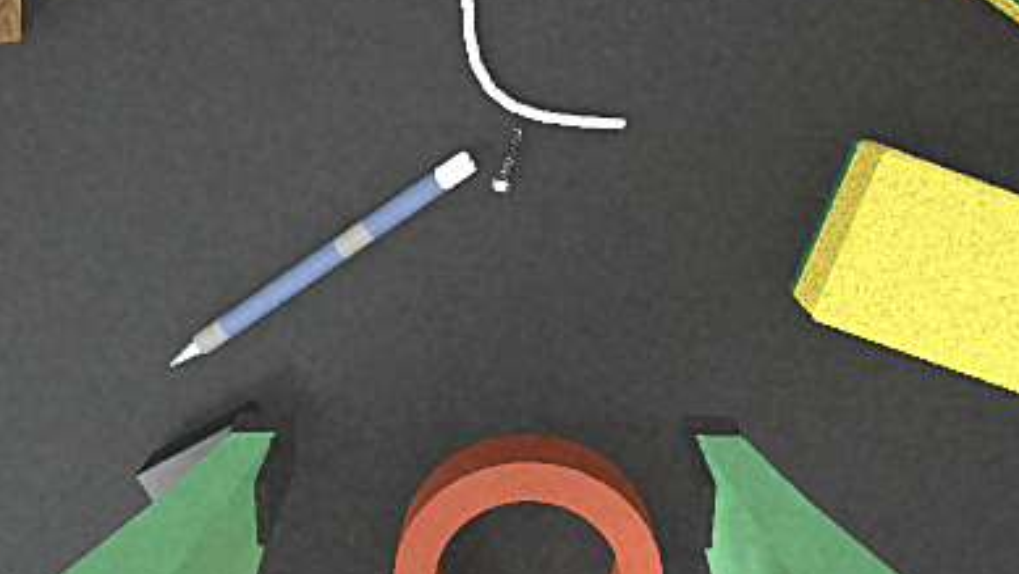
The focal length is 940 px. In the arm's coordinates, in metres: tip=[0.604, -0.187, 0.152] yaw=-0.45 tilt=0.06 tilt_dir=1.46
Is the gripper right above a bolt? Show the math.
Bolt: pixel (506, 163)
Where the gripper would land: (501, 185)
Gap right in the image: about 0.002 m
Gap up in the image: about 0.009 m
Image right, in the arm's axes = (cos(yaw), sin(yaw)) = (cos(-0.45), sin(-0.45)) = (0.900, -0.435)
Image up, in the arm's axes = (-sin(yaw), cos(yaw)) = (0.435, 0.900)
Move = gap right * image right + gap up * image up = 0.002 * (0.900, -0.435) + 0.009 * (0.435, 0.900) = (0.006, 0.007) m
Target = tip + move = (0.604, -0.187) + (0.006, 0.007) = (0.610, -0.180) m
Length of the move = sqrt(0.006^2 + 0.007^2) = 0.009 m
Lined up (within 0.02 m)? 0.009 < 0.02, so yes
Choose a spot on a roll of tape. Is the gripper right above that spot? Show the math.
Roll of tape: pixel (527, 478)
Where the gripper would land: (501, 185)
Gap right in the image: about 0.011 m
Gap up in the image: about -0.113 m
Image right, in the arm's axes = (cos(yaw), sin(yaw)) = (cos(-0.45), sin(-0.45)) = (0.900, -0.435)
Image up, in the arm's axes = (-sin(yaw), cos(yaw)) = (0.435, 0.900)
Move = gap right * image right + gap up * image up = 0.011 * (0.900, -0.435) + (-0.113) * (0.435, 0.900) = (-0.039, -0.106) m
Target = tip + move = (0.604, -0.187) + (-0.039, -0.106) = (0.565, -0.293) m
Length of the move = sqrt((-0.039)^2 + (-0.106)^2) = 0.113 m
Lined up (within 0.02 m)? 0.113 >= 0.02, so no
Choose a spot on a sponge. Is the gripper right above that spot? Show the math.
Sponge: pixel (965, 273)
Where the gripper would land: (501, 185)
Gap right in the image: about 0.170 m
Gap up in the image: about -0.025 m
Image right, in the arm's axes = (cos(yaw), sin(yaw)) = (cos(-0.45), sin(-0.45)) = (0.900, -0.435)
Image up, in the arm's axes = (-sin(yaw), cos(yaw)) = (0.435, 0.900)
Move = gap right * image right + gap up * image up = 0.170 * (0.900, -0.435) + (-0.025) * (0.435, 0.900) = (0.142, -0.096) m
Target = tip + move = (0.604, -0.187) + (0.142, -0.096) = (0.746, -0.283) m
Length of the move = sqrt(0.142^2 + (-0.096)^2) = 0.171 m
Lined up (within 0.02 m)? 0.171 >= 0.02, so no
